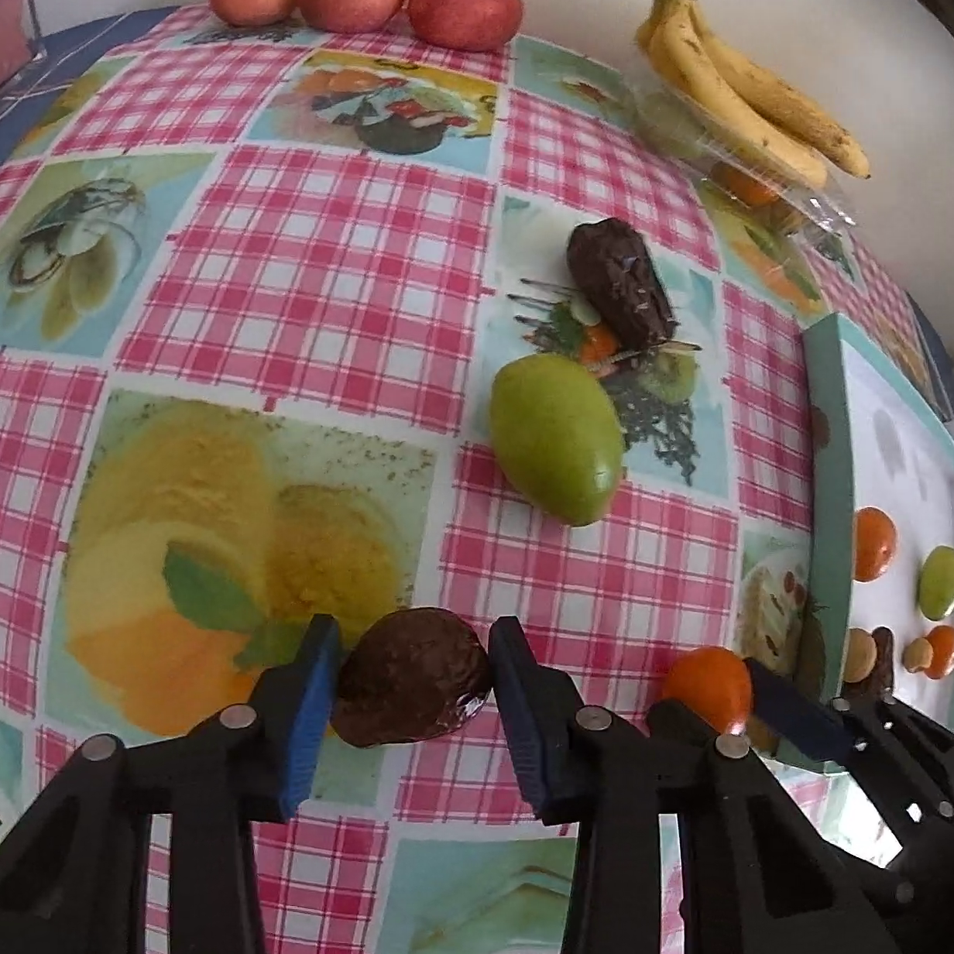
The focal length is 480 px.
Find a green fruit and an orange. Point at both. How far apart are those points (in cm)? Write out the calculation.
Green fruit: at (557, 440), depth ≈ 12.2 cm
Orange: at (708, 681), depth ≈ 12.1 cm
Difference across the image ≈ 9.1 cm
Depth difference = 12.2 - 12.1 = 0.1 cm
Total distance = √(difference across the image² + depth difference²) = √(9.1² + 0.1²) = 9.1 cm
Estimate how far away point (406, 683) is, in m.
0.101
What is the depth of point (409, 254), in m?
0.161
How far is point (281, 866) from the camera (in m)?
0.112
